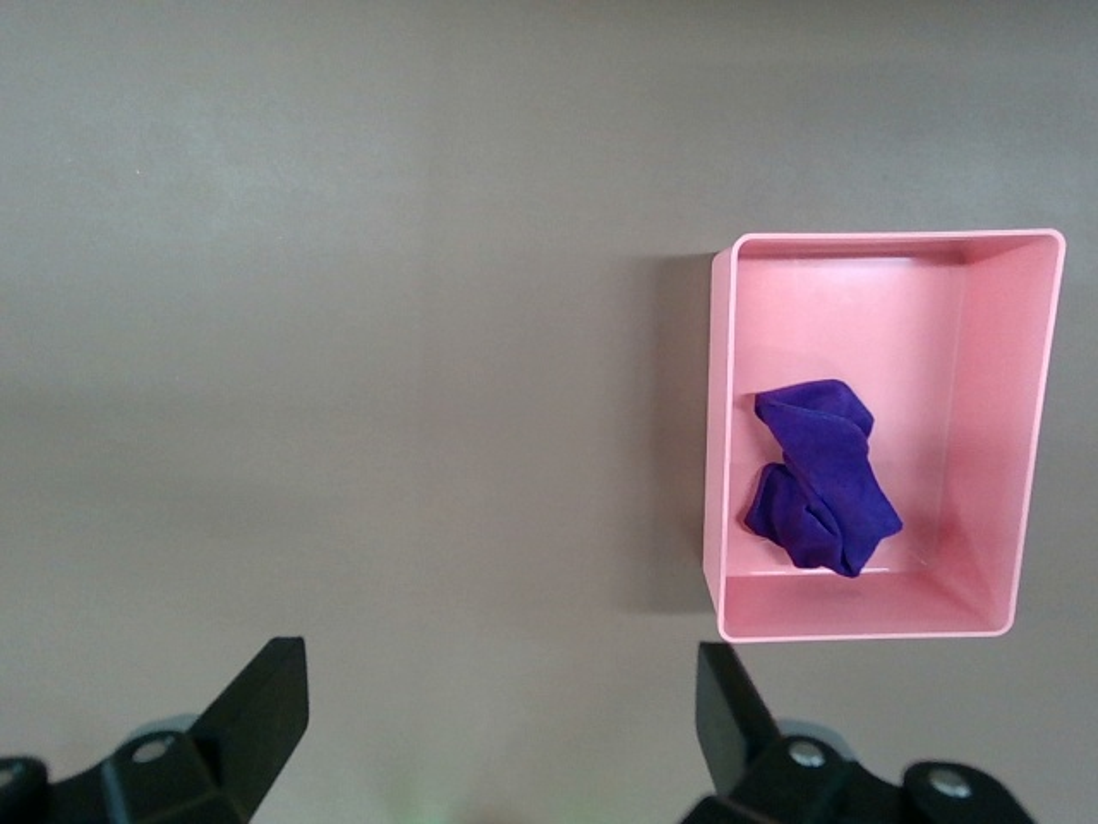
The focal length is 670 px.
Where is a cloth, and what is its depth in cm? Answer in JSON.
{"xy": [824, 481], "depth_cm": 55.3}
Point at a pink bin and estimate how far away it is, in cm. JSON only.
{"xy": [995, 430], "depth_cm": 53.9}
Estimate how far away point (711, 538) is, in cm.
57.4
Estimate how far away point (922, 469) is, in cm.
60.6
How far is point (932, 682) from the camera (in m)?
0.649
